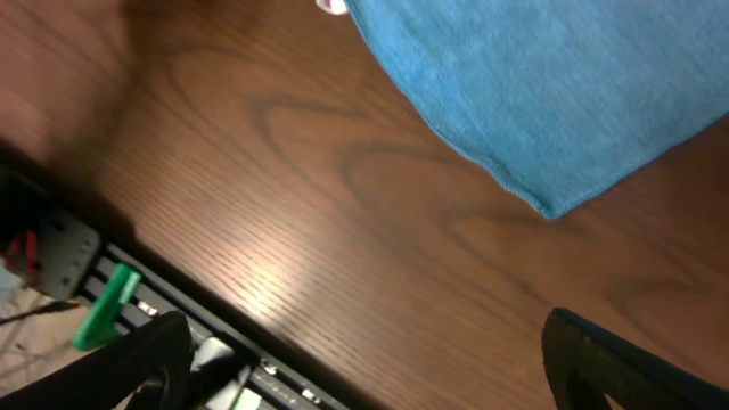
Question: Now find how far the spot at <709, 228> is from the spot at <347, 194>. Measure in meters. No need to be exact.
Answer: 0.27

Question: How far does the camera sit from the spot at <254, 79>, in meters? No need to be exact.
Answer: 0.33

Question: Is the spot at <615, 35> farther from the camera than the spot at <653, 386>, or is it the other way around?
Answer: spot at <615, 35>

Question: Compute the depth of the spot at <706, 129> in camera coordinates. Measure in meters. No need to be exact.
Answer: 0.27

